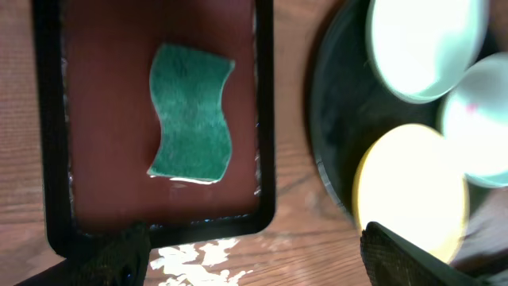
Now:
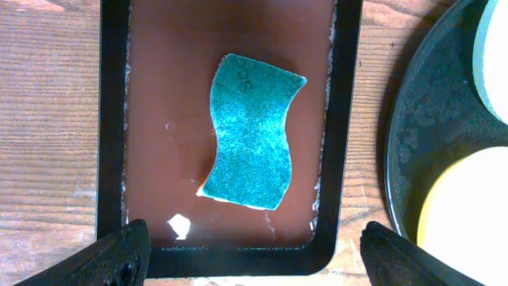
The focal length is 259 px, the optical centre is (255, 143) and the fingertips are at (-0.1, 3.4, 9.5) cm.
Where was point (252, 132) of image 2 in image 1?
[192, 113]
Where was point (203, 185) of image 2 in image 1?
[151, 165]
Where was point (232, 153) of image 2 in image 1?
[175, 133]
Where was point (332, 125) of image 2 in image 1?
[262, 103]
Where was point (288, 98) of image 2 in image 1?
[221, 81]
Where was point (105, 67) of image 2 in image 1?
[40, 61]
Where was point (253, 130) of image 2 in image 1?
[192, 111]
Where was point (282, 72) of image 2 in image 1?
[212, 58]
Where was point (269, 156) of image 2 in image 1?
[209, 132]
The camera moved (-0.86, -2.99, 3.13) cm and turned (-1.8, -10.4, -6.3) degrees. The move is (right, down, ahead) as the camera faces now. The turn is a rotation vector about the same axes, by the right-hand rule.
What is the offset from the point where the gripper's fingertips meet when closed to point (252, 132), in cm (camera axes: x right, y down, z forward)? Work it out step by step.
Same point in image 1: (192, 113)
Lens distortion: small
Without the rotation = (192, 113) rotated by (1.8, 10.4, 6.3) degrees = (244, 102)
Disparity in y = 102 - 132 = -30 px
Pixels from centre = 102 - 143 = -41 px
Depth = (focal length * move down - pixels from centre * move ahead) / disparity = (259 * (-2.99) - (-41) * 3.13) / (-30) = (-774.41 - (-128.33)) / (-30) = -646.08 / (-30) = 21.5 cm
Right of the camera = (x - centre x) * depth / focal length = (252 - 255) * 21.5 / 259 = -0.2 cm
Down from the camera = (y - centre y) * depth / focal length = (132 - 143) * 21.5 / 259 = -0.9 cm
Offset = (right, down, depth) - fingertips = (-0.2, -0.9, 21.5) - (-0.1, 3.4, 9.5) = (-0.1, -4.3, 12.0) cm
If I closed now, would that point be between the fingertips? no
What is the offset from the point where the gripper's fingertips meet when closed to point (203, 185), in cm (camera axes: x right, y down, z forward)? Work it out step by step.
Same point in image 1: (151, 165)
Lens distortion: small
Without the rotation = (151, 165) rotated by (1.8, 10.4, 6.3) degrees = (201, 147)
Disparity in y = 147 - 185 = -38 px
Pixels from centre = 147 - 143 = 4 px
Depth = (focal length * move down - pixels from centre * move ahead) / disparity = (259 * (-2.99) - 4 * 3.13) / (-38) = (-774.41 - 12.52) / (-38) = -786.93 / (-38) = 20.7 cm
Right of the camera = (x - centre x) * depth / focal length = (203 - 255) * 20.7 / 259 = -4.2 cm
Down from the camera = (y - centre y) * depth / focal length = (185 - 143) * 20.7 / 259 = 3.4 cm
Offset = (right, down, depth) - fingertips = (-4.2, 3.4, 20.7) - (-0.1, 3.4, 9.5) = (-4.1, 0.0, 11.2) cm
If I closed now, would that point be between the fingertips? no
